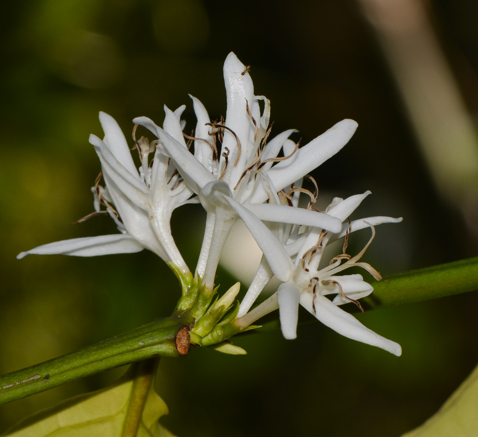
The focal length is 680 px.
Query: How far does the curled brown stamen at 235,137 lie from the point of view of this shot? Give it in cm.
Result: Approximately 8.5 cm.
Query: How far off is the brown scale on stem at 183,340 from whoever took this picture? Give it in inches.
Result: The camera is 3.1 in from the brown scale on stem at 183,340.
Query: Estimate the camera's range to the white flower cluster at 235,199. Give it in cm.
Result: I'd estimate 8.6 cm.
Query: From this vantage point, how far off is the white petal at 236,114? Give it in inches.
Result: The white petal at 236,114 sits about 3.4 in away.
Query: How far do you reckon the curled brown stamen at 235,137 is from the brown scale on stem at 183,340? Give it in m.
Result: Around 0.026 m.
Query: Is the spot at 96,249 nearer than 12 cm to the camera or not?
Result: yes
